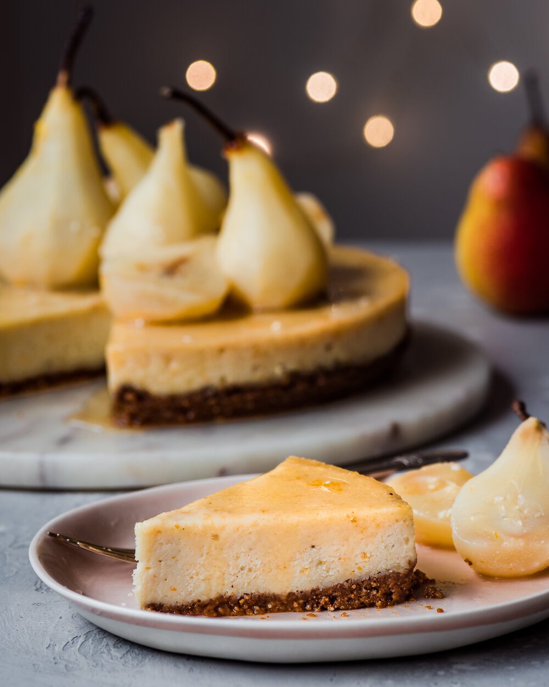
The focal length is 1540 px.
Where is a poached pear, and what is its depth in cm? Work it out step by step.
Position in the image: (264, 228)
Opposite edges: (192, 96), (295, 304)
Apparent size = √((295 − 192)² + (304 − 96)²) = 232 px
True size ≈ 11.0 cm
Depth = focal length × true size / apparent size = 1540 × 11.0 / 232 = 73.0 cm
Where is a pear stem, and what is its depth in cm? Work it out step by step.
Position in the image: (73, 44)
Opposite edges: (59, 85), (88, 5)
Apparent size = √((88 − 59)² + (85 − 5)²) = 85 px
True size ≈ 4.4 cm
Depth = focal length × true size / apparent size = 1540 × 4.4 / 85 = 79.7 cm
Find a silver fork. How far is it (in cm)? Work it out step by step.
Position in the image: (359, 466)
Opposite edges: (51, 535), (466, 453)
Apparent size = √((466 − 51)² + (535 − 453)²) = 423 px
True size ≈ 16.6 cm
Depth = focal length × true size / apparent size = 1540 × 16.6 / 423 = 60.4 cm
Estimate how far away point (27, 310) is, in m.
0.763
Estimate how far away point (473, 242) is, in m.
0.892
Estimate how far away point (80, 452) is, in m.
0.666
